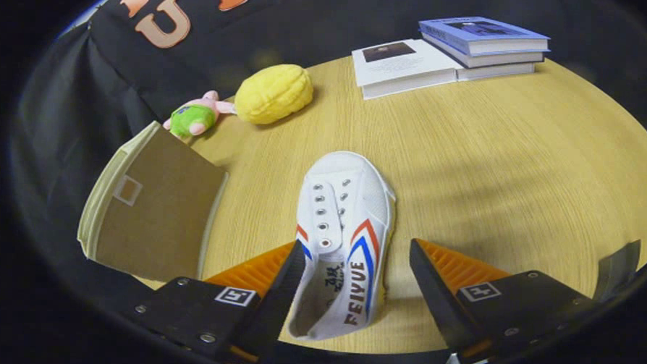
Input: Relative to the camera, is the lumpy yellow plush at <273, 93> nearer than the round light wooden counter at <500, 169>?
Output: Nope
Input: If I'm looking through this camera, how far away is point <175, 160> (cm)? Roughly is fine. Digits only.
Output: 23
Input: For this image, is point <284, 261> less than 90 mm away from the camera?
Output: Nope
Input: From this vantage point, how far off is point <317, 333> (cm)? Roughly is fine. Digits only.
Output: 12
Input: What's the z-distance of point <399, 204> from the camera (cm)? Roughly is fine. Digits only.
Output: 18
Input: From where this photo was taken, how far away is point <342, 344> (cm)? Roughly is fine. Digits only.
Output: 13
